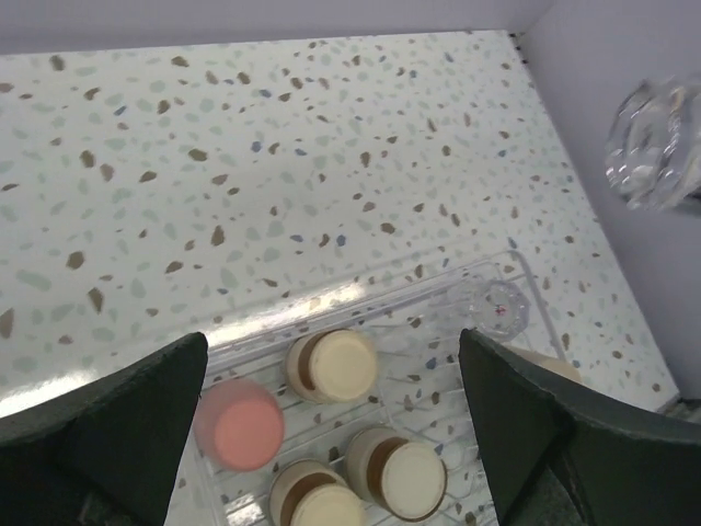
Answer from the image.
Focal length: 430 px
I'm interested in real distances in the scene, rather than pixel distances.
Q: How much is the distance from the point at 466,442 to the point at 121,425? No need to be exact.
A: about 51 centimetres
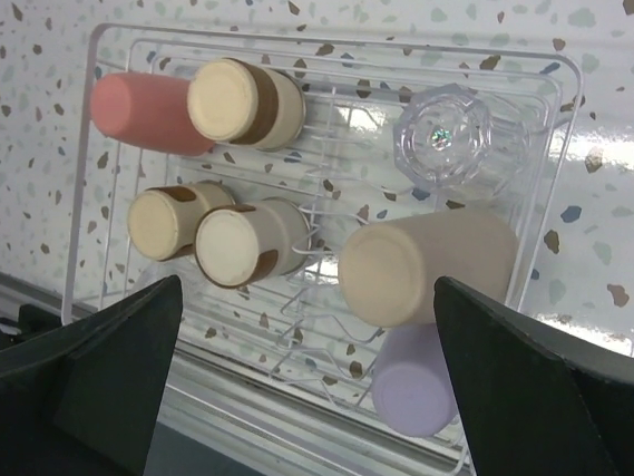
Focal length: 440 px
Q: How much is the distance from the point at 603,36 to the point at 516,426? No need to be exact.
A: about 36 centimetres
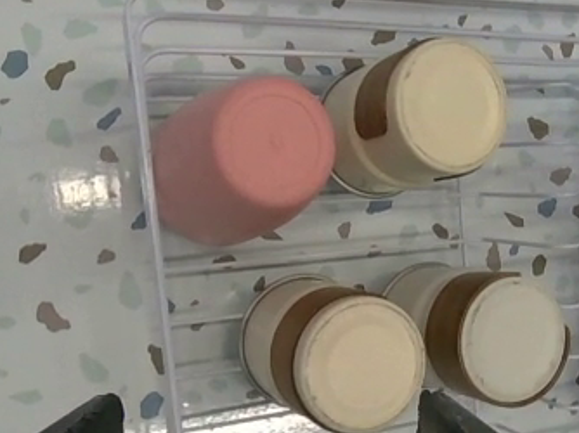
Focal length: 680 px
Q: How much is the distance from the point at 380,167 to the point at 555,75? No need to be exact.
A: about 22 centimetres
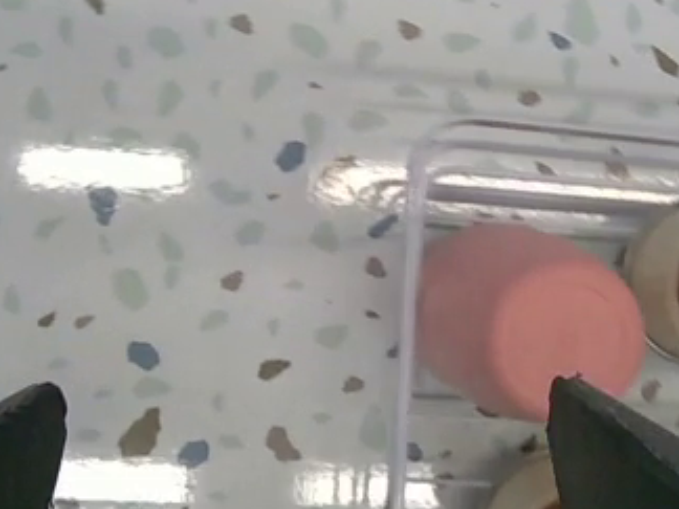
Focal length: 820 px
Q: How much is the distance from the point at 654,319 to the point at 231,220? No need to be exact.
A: about 19 centimetres
